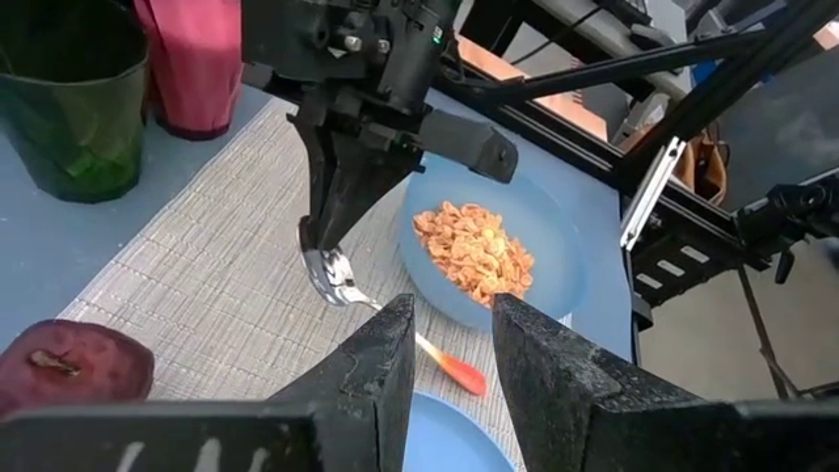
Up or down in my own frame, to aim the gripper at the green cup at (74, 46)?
Up
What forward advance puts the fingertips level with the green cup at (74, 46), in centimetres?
19.1 centimetres
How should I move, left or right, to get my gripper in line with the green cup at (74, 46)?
Left
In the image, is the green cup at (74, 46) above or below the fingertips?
Above
